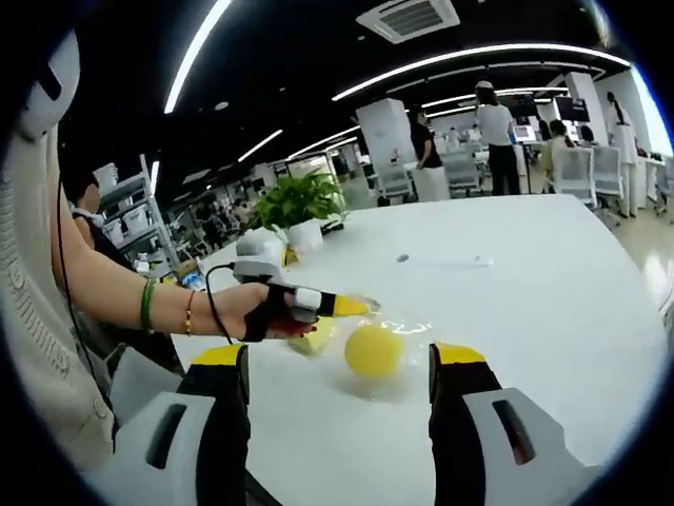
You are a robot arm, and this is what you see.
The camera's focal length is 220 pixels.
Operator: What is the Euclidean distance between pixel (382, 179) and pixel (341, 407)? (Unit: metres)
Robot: 3.924 metres
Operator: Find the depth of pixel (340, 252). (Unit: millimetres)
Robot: 803 millimetres
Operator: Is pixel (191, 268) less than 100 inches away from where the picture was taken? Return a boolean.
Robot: true
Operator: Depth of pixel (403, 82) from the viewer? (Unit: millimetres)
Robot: 4102 millimetres
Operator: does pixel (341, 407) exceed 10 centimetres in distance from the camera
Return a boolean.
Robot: true
